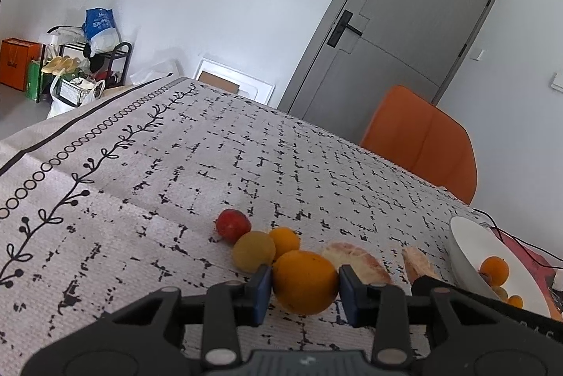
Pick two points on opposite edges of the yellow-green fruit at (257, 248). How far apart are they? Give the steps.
Real size ≈ 2.8 cm
Opposite edges: (233, 260), (273, 242)
Size in the image = √((273 - 233)² + (260 - 242)²) = 44 px
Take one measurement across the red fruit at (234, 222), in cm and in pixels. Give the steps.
Real size ≈ 2.1 cm
Opposite edges: (221, 236), (243, 214)
Size in the image = √((243 - 221)² + (236 - 214)²) = 31 px
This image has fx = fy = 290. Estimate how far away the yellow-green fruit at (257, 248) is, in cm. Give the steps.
Depth = focal length × real size / size in the image = 290 × 2.8 / 44 = 18.5 cm
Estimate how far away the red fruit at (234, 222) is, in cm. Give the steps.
Depth = focal length × real size / size in the image = 290 × 2.1 / 31 = 19.6 cm
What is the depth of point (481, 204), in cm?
115.0
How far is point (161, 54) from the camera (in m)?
1.421
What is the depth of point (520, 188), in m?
0.959
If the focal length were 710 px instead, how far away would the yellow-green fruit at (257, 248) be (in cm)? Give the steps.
Depth = focal length × real size / size in the image = 710 × 2.8 / 44 = 45.2 cm
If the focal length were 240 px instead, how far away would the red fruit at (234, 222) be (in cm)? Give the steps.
Depth = focal length × real size / size in the image = 240 × 2.1 / 31 = 16.3 cm
